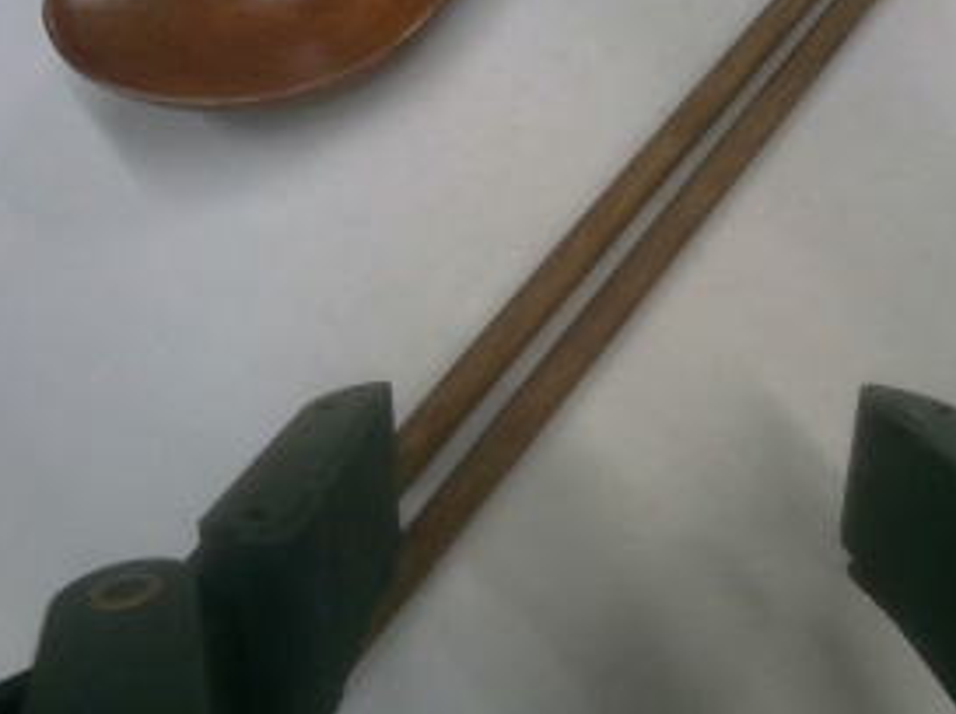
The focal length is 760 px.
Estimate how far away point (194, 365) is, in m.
0.121
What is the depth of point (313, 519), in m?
0.068
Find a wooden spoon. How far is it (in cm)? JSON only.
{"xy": [246, 15], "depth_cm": 10.8}
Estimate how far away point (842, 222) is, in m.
0.121
